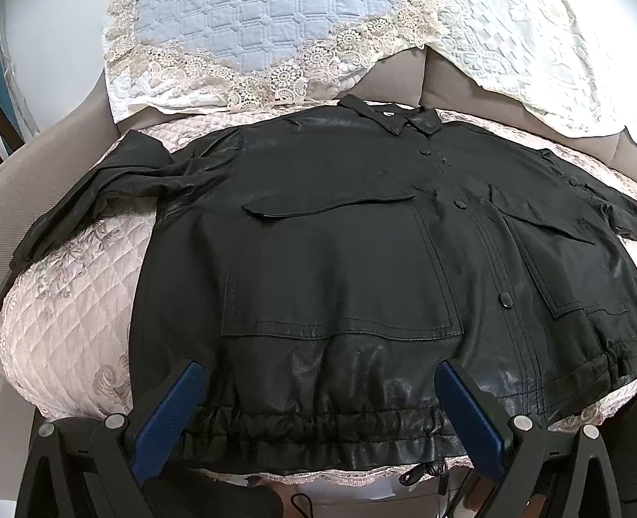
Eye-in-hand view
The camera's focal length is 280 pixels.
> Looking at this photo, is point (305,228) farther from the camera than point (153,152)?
no
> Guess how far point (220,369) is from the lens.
Estimated at 164 mm.
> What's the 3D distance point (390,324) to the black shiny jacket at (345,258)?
It comes to 60 mm.
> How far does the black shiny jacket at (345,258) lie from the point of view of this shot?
Roughly 211 mm.
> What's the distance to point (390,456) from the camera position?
It's about 138 mm away.
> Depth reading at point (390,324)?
178 mm.
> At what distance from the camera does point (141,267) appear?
Roughly 220 mm.
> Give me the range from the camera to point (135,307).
Looks like 193 mm.
